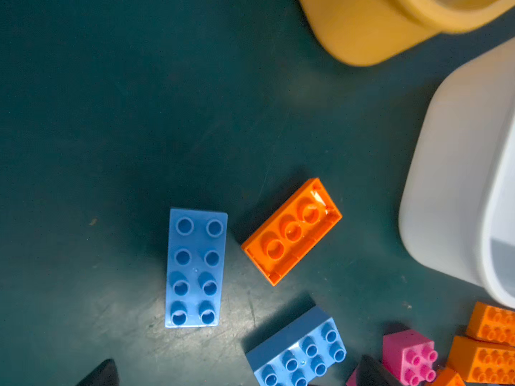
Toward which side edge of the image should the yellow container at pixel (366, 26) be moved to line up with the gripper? Left
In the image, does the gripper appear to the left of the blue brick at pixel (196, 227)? Nope
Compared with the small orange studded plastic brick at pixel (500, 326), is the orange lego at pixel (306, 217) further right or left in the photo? Left
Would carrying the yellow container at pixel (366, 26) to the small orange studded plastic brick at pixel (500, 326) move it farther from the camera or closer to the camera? Farther
